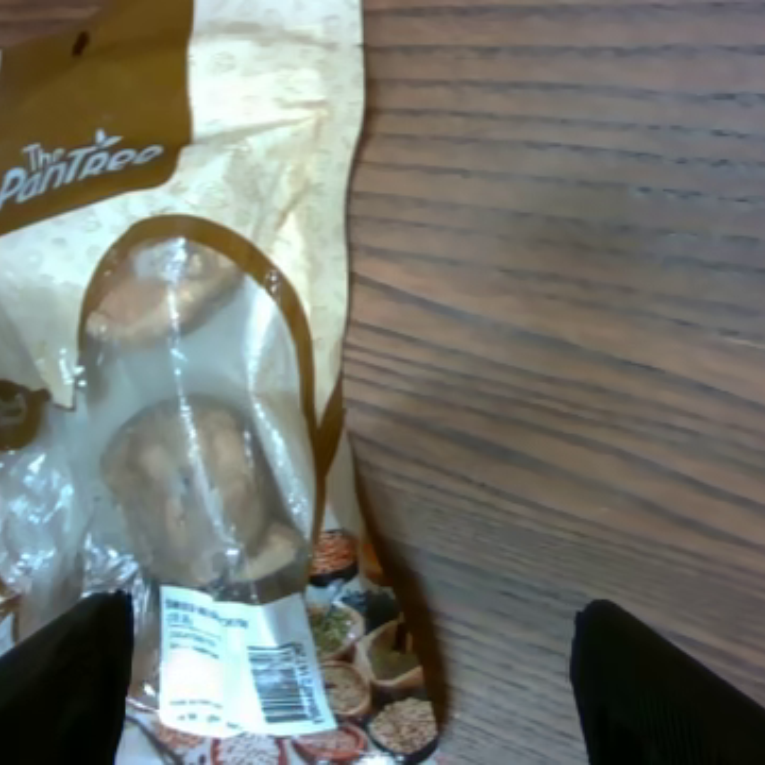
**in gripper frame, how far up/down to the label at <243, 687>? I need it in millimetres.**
78 millimetres down

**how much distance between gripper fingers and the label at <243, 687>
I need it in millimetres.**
about 102 millimetres

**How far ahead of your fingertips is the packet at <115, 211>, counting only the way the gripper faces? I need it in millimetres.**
about 106 millimetres

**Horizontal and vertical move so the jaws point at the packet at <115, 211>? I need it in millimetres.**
63 millimetres to the left / 37 millimetres up

